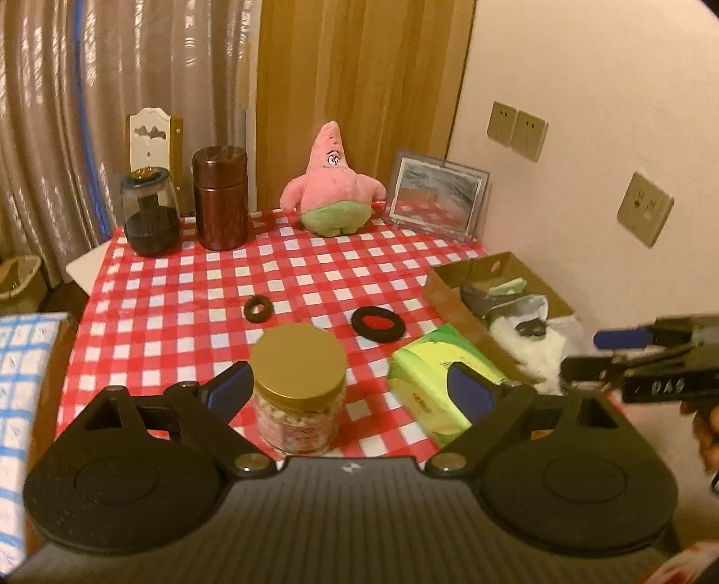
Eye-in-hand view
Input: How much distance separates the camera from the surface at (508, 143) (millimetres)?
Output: ~630 millimetres
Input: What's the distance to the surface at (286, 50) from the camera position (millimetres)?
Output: ~566 millimetres
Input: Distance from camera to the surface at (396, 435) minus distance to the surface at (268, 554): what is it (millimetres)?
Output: ~351 millimetres
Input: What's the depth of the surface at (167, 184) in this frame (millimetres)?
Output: ~565 millimetres
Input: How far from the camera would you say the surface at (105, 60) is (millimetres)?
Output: ~924 millimetres
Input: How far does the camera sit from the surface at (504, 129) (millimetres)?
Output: ~627 millimetres
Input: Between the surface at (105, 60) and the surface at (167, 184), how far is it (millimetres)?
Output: ~1144 millimetres
